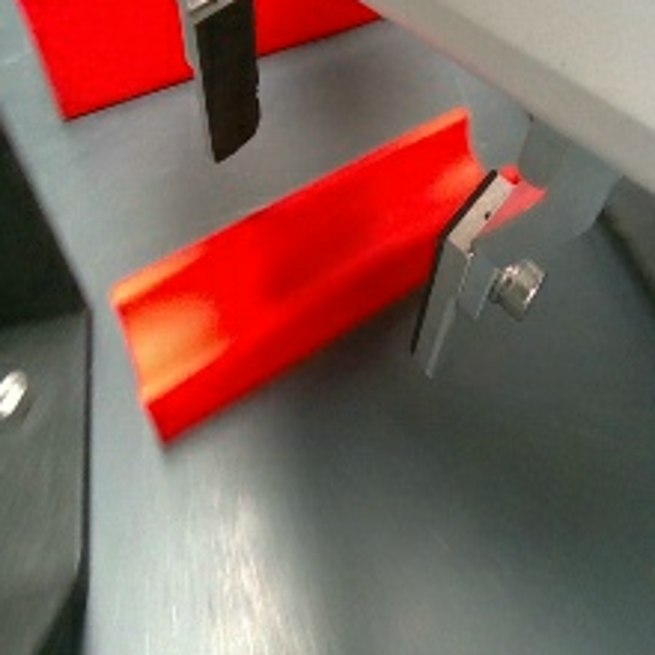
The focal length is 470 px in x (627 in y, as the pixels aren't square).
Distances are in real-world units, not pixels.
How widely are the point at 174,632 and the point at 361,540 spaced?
5.7cm

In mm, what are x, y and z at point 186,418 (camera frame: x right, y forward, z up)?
(-47, 151, -22)

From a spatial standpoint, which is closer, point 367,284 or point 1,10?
point 367,284

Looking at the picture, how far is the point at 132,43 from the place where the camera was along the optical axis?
0.709 ft

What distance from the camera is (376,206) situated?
0.604 ft

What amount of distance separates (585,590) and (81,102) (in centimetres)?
25.6

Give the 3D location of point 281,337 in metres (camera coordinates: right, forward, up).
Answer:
(-0.015, 0.153, -0.003)

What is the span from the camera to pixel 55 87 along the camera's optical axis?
21.2 cm

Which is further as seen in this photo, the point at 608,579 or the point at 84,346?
the point at 84,346

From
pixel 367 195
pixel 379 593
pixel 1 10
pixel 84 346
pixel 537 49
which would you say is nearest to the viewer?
pixel 537 49

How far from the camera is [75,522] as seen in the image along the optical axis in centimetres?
13.4

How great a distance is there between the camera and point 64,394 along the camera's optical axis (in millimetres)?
151

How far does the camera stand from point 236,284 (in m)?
0.165

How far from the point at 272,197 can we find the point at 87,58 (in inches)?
4.10

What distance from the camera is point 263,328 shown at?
0.147 meters

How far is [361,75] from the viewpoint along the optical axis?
0.244 metres

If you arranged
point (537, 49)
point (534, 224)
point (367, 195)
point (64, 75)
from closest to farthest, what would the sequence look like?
point (537, 49) → point (534, 224) → point (367, 195) → point (64, 75)

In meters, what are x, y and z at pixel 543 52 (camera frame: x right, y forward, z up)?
(0.030, 0.064, 0.028)

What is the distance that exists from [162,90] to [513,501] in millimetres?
216

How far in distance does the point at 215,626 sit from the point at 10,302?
0.107 m

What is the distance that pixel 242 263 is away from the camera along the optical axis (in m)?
0.165

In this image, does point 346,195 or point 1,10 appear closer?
point 346,195

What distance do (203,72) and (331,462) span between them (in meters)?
0.106
